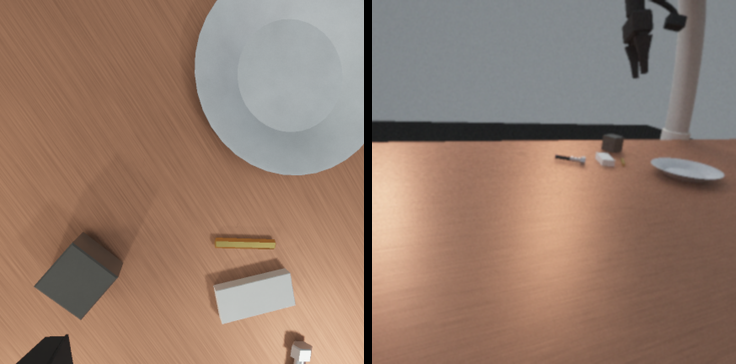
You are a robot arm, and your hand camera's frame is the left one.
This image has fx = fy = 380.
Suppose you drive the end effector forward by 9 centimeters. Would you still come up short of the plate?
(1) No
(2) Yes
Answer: 2
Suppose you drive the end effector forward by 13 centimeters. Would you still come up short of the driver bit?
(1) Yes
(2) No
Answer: 1
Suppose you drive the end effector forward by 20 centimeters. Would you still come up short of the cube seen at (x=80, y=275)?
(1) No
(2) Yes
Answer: 1
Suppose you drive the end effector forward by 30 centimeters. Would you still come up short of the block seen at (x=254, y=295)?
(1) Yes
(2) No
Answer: 2
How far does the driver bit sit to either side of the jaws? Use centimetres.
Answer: Right: 1.7 centimeters
